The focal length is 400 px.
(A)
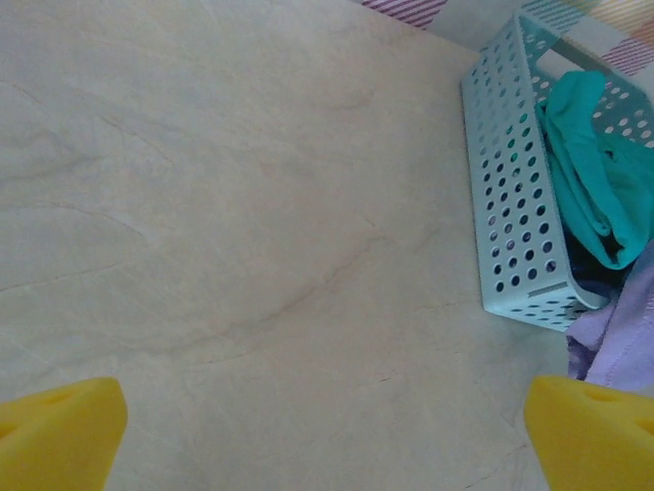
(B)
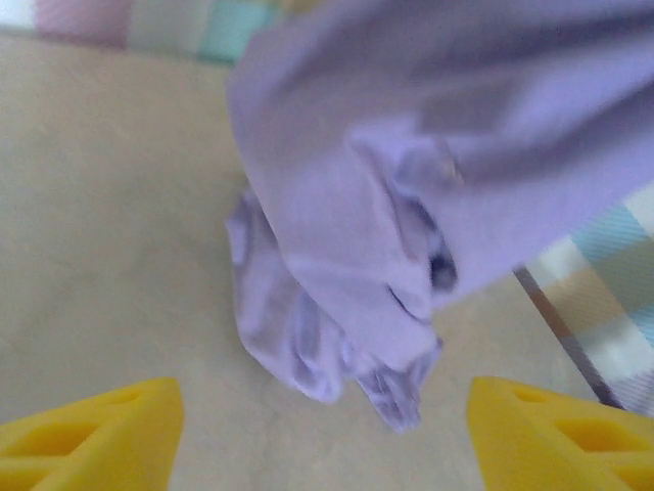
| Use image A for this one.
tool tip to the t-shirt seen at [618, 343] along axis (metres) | 0.13 |
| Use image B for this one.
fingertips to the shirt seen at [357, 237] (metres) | 0.09 |
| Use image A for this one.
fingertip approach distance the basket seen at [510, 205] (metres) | 0.24 |
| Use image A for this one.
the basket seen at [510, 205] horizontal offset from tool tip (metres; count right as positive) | 0.15 |
